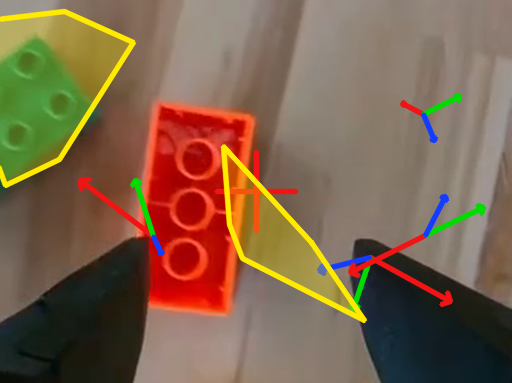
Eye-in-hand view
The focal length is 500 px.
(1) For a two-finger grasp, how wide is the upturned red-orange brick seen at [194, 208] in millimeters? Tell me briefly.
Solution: 33 mm wide.
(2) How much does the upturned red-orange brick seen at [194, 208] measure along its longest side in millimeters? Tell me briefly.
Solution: 64 mm.
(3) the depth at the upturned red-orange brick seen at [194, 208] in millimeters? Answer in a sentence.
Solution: I'd say 161 mm.
